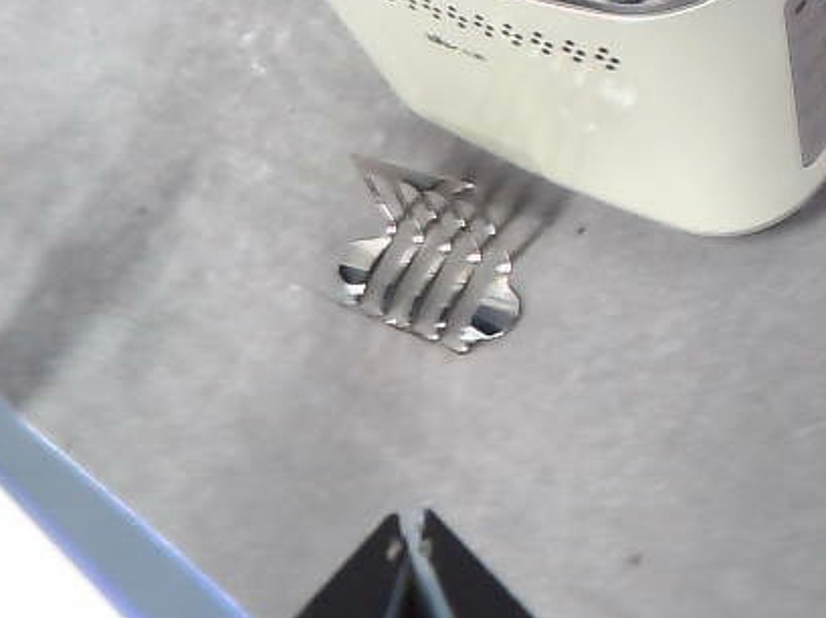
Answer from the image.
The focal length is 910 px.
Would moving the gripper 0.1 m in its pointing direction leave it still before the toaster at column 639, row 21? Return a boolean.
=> true
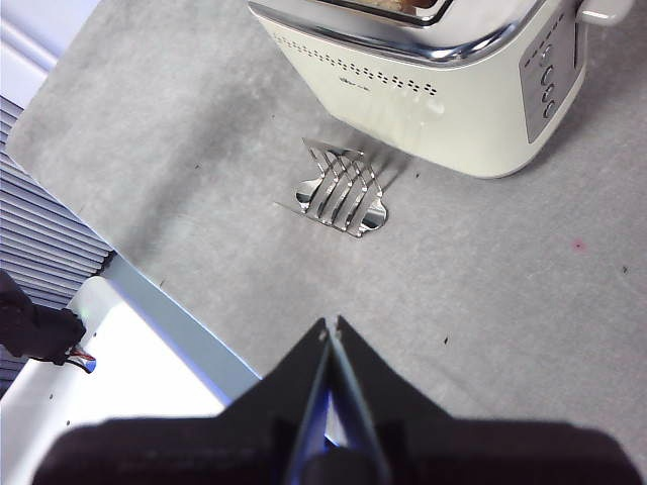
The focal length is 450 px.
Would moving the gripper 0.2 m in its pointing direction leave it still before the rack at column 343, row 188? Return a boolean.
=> true
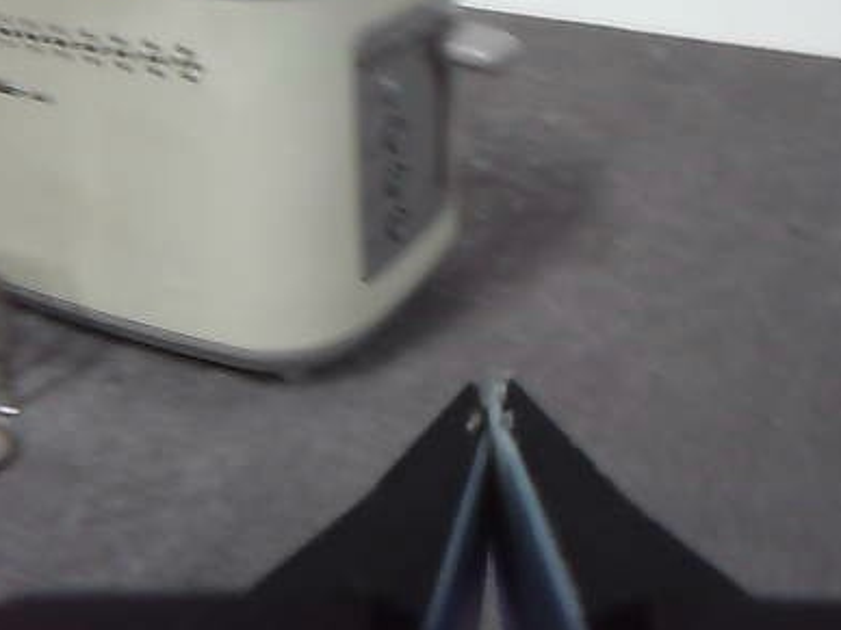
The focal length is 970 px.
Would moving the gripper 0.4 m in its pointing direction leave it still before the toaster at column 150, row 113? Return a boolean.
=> false
